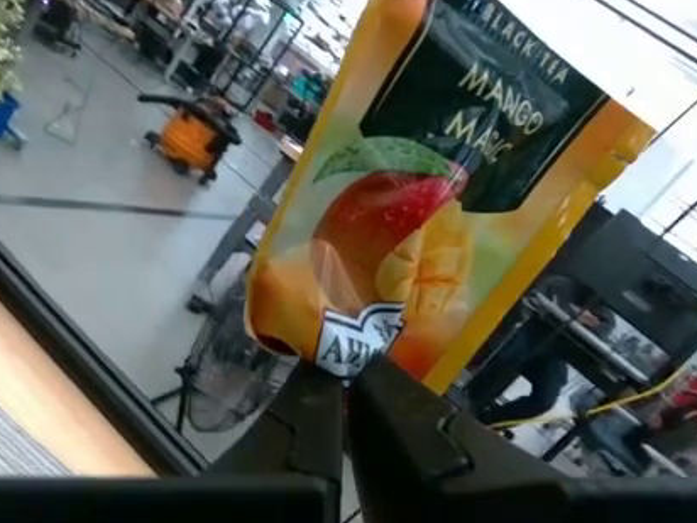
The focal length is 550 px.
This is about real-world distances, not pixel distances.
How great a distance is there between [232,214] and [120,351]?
2.221 m

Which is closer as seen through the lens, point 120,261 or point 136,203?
point 120,261

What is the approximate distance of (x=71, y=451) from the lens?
0.305 metres

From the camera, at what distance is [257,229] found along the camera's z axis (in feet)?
9.252

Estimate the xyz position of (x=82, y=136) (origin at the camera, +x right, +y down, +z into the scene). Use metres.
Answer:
(-1.607, -0.756, 3.148)

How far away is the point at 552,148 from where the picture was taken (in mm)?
103

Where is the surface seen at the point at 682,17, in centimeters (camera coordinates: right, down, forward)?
(171.8, -126.2, 304.1)

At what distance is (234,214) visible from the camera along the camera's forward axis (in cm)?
394.2

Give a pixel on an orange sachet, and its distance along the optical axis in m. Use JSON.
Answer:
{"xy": [447, 183], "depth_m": 0.098}

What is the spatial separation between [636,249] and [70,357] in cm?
243.4

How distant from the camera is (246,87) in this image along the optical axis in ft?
14.829

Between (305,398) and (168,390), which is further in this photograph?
(168,390)

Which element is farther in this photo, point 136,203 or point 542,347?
point 136,203

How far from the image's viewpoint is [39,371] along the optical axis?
13.27 inches

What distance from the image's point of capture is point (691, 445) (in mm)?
3159

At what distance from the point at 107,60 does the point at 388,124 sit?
5290mm

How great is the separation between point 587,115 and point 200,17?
16.368 ft

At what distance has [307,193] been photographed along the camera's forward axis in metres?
0.094
